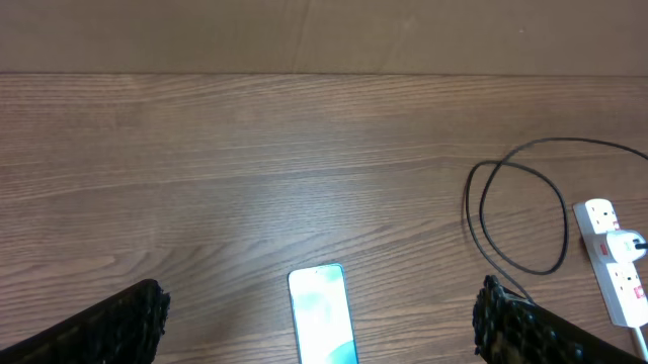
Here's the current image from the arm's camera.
TCP lateral offset to the phone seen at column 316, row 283 (centimetres; positive means right):
-1.2
